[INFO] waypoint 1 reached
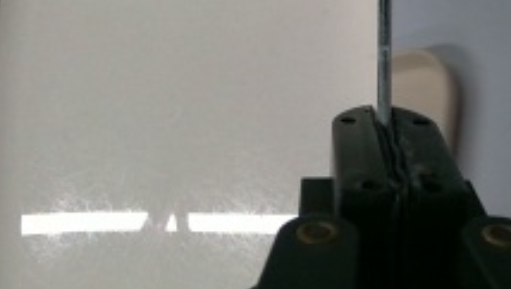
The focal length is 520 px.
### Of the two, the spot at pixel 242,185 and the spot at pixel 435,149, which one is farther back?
the spot at pixel 242,185

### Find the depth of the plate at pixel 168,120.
Depth: 19.6cm.

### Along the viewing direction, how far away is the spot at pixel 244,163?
Around 17.9cm.

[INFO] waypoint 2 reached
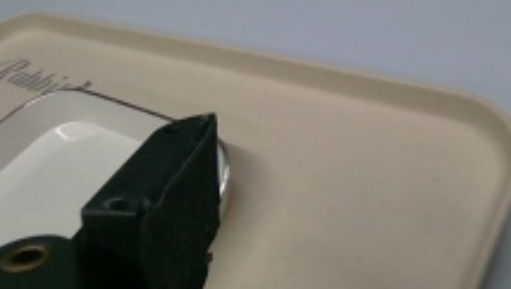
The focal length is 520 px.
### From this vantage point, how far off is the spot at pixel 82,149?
The spot at pixel 82,149 sits about 28.4cm away.

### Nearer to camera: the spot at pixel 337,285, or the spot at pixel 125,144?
Looks like the spot at pixel 337,285.

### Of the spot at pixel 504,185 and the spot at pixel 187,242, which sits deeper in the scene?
That's the spot at pixel 504,185.

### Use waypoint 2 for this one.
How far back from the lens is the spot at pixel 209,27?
32.6cm.

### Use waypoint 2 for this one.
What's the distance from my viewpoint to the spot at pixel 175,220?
It's 7.8cm away.

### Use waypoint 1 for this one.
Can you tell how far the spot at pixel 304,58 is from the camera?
Roughly 16.8cm.

